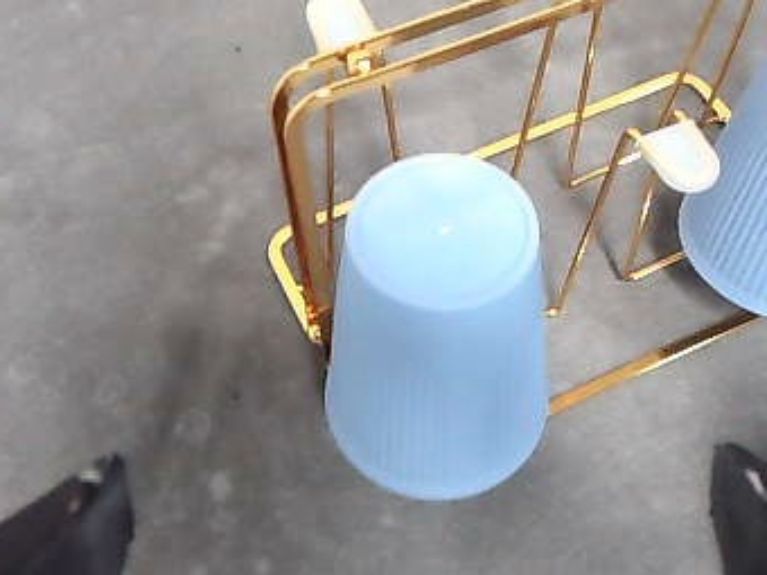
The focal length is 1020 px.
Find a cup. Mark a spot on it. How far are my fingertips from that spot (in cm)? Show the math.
Where the fingertips would meet: pixel (431, 481), depth ~ 12.3 cm
Cup: pixel (438, 323), depth ~ 27.9 cm
Ahead = object depth - fingertip depth = 27.9 - 12.3 = 15.6 cm
Right of the fingertips ~ 0.3 cm
Down from the fingertips ~ -0.6 cm
Total distance = sqrt(ahead**2 + right**2 + down**2) = sqrt(15.6**2 + 0.3**2 + (-0.6)**2) = 15.6 cm
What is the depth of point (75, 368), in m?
0.430
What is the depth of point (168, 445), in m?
0.415
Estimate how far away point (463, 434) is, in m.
0.317
